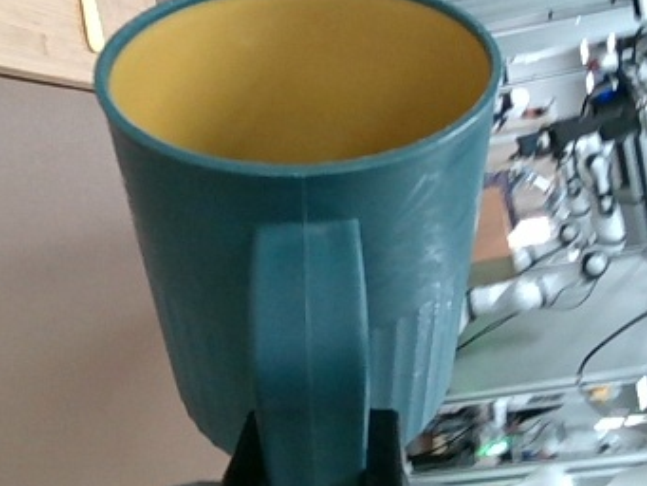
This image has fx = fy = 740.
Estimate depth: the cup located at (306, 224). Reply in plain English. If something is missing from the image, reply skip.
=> Estimated at 0.121 m.
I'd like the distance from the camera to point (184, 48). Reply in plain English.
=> Point (184, 48) sits about 0.159 m away.
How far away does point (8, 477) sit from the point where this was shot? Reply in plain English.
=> That's 0.530 m.
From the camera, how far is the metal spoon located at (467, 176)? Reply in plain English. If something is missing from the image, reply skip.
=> skip
